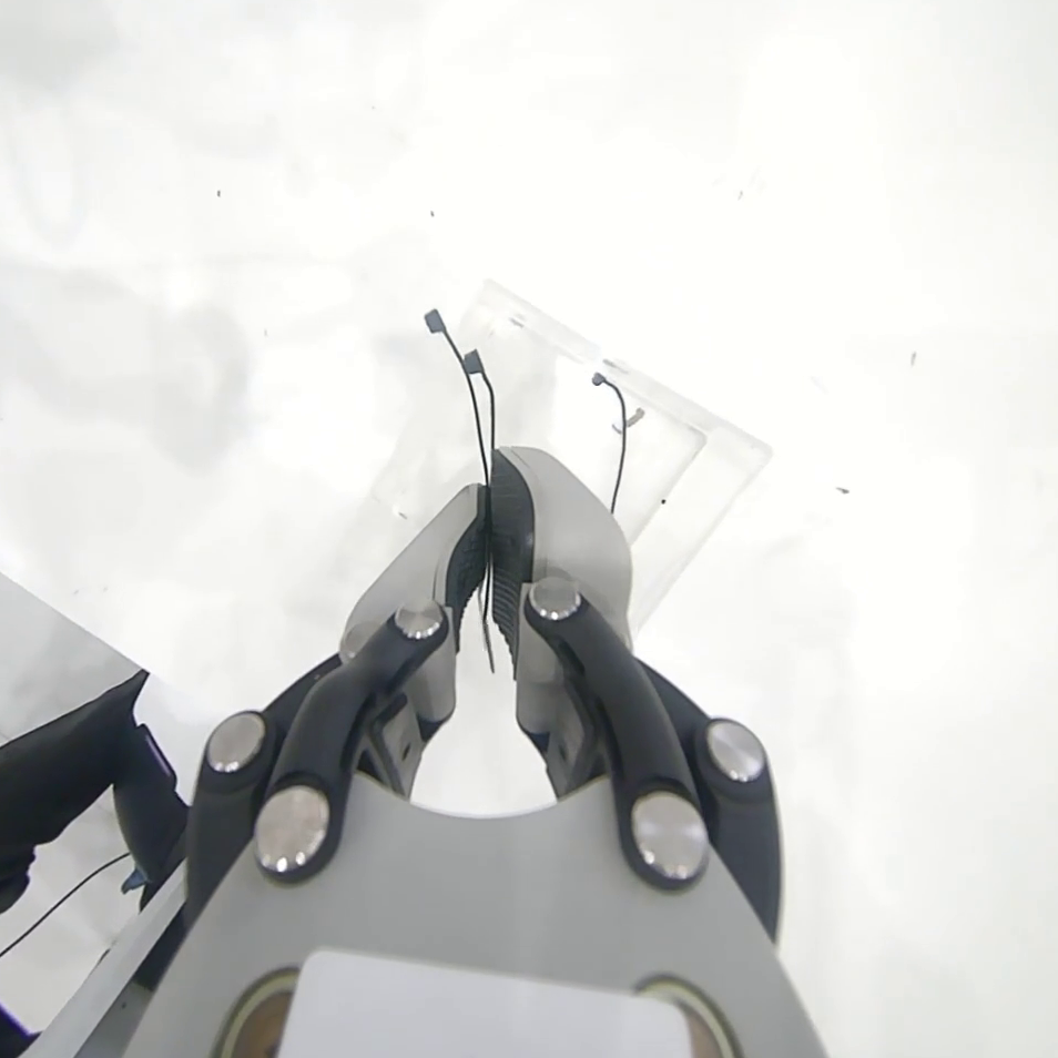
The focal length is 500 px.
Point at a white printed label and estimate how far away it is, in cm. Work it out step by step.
Location: (376, 1028)
Endpoints: (286, 1026), (685, 1026)
Span in the image = 685 - 286 = 399 px
Real span: about 3.6 cm
Depth = focal length * real span / span in the image = 500 * 3.6 / 399 = 4.5 cm
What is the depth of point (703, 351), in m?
0.168
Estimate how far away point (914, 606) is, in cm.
17.6
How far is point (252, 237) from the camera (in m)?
0.180
